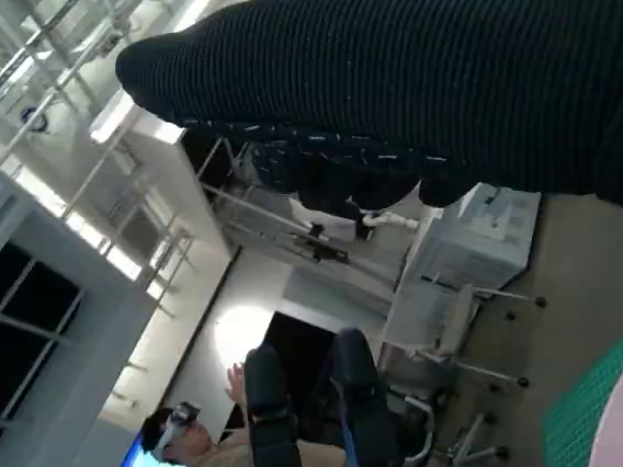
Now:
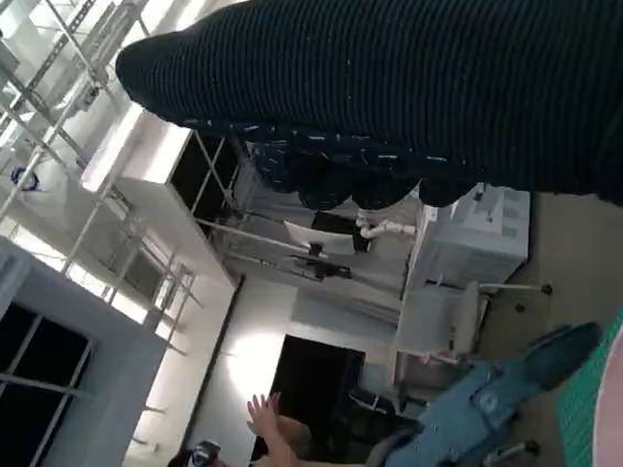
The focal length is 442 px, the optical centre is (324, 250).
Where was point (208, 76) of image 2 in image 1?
moved
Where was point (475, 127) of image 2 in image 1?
on the gripper
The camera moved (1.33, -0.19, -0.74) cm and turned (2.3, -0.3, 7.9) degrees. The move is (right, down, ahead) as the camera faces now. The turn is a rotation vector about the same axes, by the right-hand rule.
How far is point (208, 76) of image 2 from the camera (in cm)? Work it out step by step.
Match in image 1: it moved, so can't triangulate
Depth: about 8.7 cm
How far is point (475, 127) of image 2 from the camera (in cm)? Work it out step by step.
Match in image 1: it moves with the camera, so can't triangulate
Depth: about 7.5 cm
